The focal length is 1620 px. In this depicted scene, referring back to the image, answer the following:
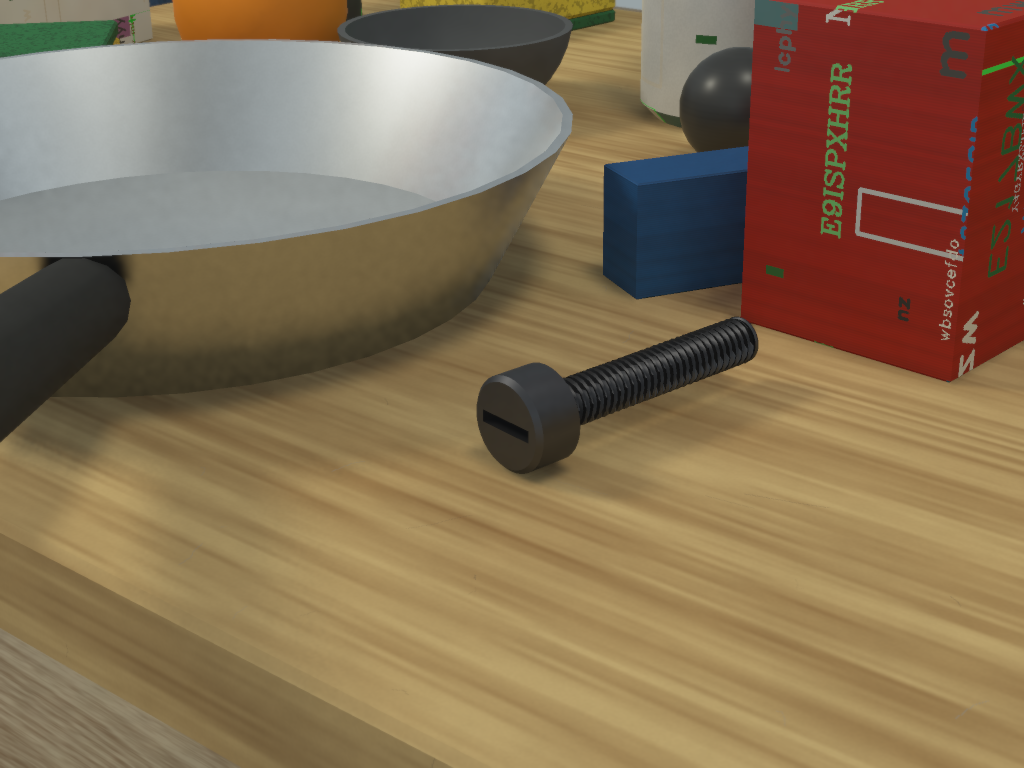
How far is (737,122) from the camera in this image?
556 millimetres

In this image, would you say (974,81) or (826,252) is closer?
(974,81)

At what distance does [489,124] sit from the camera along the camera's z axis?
0.526m

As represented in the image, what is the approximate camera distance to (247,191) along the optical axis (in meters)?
0.551

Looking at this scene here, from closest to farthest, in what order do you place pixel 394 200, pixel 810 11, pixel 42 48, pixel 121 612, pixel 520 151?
pixel 121 612, pixel 810 11, pixel 520 151, pixel 394 200, pixel 42 48

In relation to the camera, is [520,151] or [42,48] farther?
[42,48]

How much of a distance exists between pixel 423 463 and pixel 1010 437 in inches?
5.34

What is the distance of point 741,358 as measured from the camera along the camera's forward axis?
15.57 inches

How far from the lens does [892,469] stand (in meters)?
0.361

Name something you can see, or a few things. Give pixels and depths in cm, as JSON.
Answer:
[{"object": "block", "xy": [675, 222], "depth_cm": 45.6}]

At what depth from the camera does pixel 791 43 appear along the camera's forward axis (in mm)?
406

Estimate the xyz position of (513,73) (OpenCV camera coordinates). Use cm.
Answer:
(0.0, -10.1, 52.6)

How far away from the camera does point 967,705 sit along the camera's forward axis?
278 millimetres

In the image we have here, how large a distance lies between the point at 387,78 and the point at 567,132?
0.415 ft

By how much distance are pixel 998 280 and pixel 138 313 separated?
212mm

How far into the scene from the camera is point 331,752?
0.948 feet

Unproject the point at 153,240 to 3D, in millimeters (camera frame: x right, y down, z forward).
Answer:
(-111, -45, 503)

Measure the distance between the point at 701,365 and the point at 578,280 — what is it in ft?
0.318
